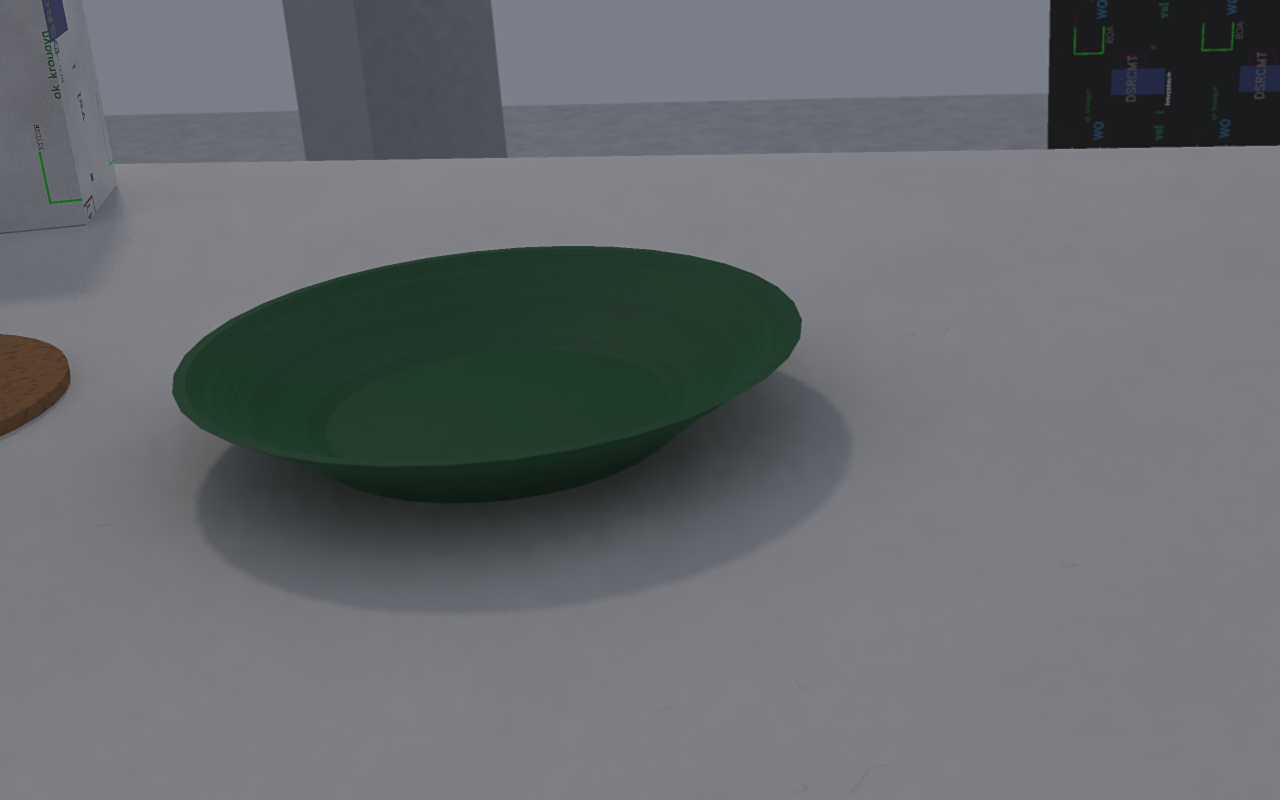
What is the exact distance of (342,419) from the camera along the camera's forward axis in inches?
16.76

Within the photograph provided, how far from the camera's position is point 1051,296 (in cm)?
48.6

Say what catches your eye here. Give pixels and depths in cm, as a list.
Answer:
- plate (488, 368): 45.2 cm

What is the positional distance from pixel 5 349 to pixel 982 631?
31.9 centimetres

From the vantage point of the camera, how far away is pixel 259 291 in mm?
547

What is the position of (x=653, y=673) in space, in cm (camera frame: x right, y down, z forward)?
(0.2, 5.0, 30.8)

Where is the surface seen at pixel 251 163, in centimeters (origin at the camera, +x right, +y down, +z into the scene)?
(-16.8, -10.2, 72.1)

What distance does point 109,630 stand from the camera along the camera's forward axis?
33.9 cm

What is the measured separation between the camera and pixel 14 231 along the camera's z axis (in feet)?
2.100

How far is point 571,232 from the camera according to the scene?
585 mm

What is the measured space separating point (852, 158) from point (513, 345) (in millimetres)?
235

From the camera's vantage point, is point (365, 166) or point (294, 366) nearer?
point (294, 366)

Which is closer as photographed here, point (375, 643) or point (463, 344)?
point (375, 643)

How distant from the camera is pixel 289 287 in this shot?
549 mm

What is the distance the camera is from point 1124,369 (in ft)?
1.408

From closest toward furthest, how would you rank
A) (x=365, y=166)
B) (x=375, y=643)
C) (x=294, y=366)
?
(x=375, y=643) → (x=294, y=366) → (x=365, y=166)

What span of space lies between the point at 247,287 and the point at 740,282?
188 millimetres

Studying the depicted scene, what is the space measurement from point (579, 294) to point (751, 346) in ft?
0.244
